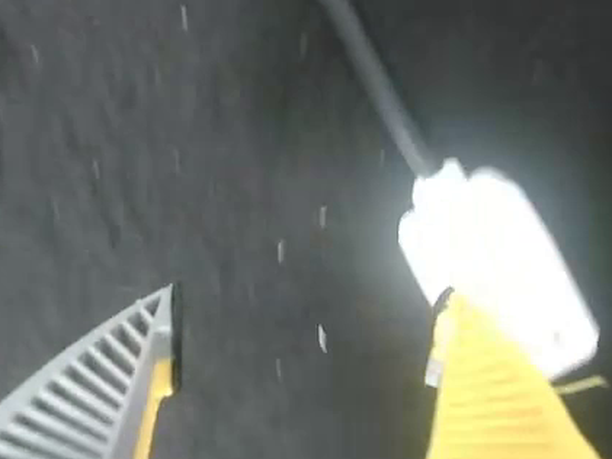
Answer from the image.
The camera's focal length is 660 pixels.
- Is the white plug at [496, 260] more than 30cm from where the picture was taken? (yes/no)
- no
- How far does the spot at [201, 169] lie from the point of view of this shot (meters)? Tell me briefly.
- The depth of the spot at [201, 169] is 0.166m.
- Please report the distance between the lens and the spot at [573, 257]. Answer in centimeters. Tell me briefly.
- The camera is separated from the spot at [573, 257] by 18.1cm.
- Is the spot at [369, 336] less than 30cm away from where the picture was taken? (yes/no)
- yes
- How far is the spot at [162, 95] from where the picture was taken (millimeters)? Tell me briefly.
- The range from the camera to the spot at [162, 95] is 160mm.
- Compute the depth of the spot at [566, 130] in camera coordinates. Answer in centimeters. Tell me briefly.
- Looking through the camera, the spot at [566, 130] is about 17.1cm away.
